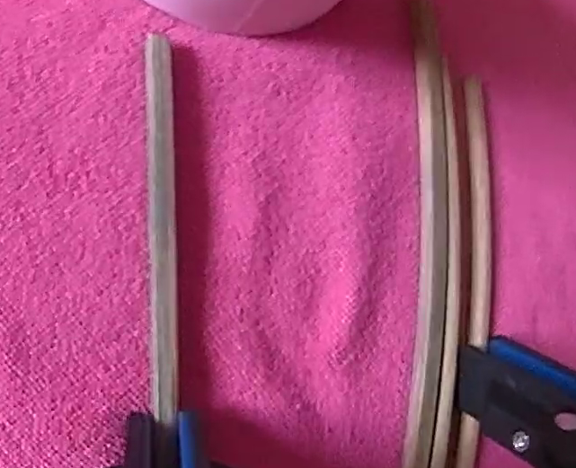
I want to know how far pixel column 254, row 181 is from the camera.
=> 134 mm
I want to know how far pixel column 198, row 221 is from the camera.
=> 127 mm
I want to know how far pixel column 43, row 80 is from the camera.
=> 116 mm
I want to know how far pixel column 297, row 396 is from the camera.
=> 132 mm
